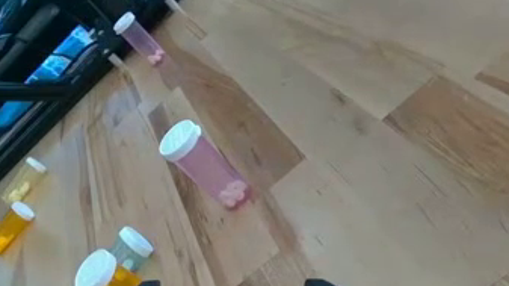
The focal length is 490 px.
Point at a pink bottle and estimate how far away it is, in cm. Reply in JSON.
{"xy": [189, 149], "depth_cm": 28.4}
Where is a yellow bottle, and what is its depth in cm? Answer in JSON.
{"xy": [21, 215], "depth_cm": 54.6}
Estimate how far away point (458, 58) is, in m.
0.26
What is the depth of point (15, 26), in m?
1.03
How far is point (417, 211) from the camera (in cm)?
22.6
